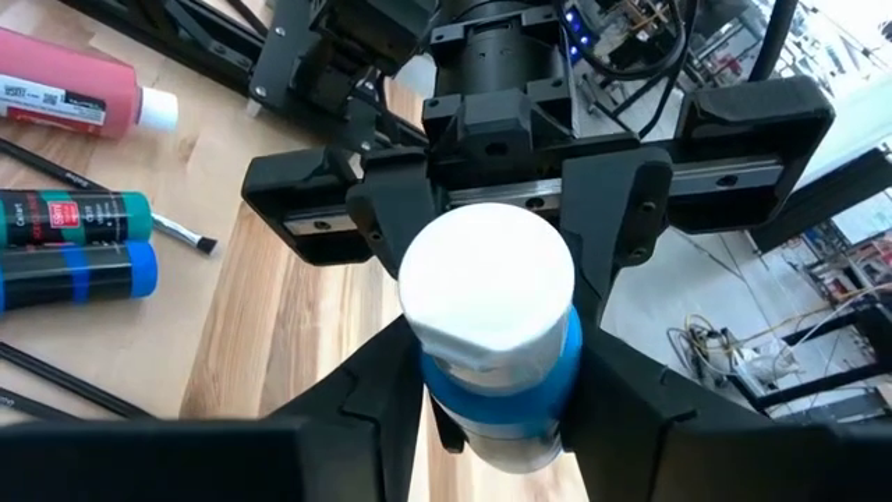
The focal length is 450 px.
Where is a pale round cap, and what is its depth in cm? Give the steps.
Location: (159, 112)
Edge pixels: (157, 128), (162, 91)
Apparent size = √((162 - 157)² + (128 - 91)²) = 37 px
Real size ≈ 2.6 cm
Depth = focal length · real size / apparent size = 450 · 2.6 / 37 = 31.6 cm
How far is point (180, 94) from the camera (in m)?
0.370
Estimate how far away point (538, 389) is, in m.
0.080
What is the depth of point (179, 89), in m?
0.371
